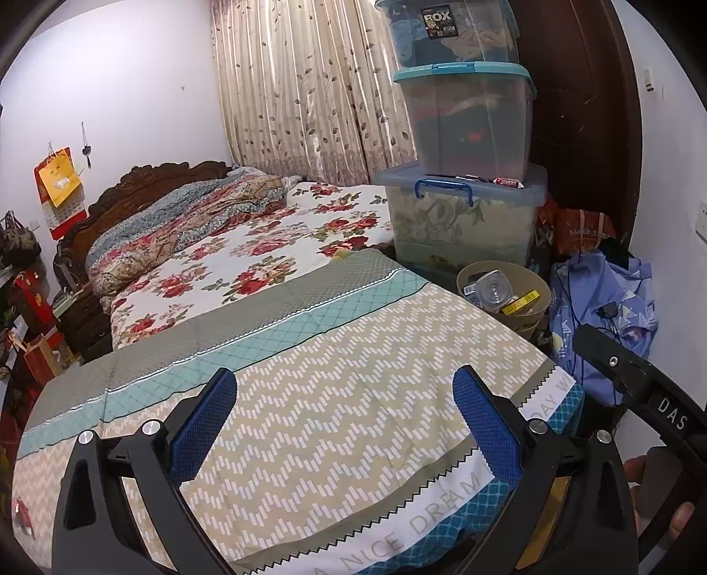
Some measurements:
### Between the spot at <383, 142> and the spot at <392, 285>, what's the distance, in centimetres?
About 110.3cm

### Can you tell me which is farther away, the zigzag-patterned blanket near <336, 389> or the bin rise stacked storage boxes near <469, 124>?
The bin rise stacked storage boxes

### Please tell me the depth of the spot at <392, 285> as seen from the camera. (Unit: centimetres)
About 55.8cm

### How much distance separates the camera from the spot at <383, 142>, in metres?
About 1.293m

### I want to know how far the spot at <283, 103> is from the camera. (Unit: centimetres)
About 148.5cm

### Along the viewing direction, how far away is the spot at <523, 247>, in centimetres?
About 56.9cm

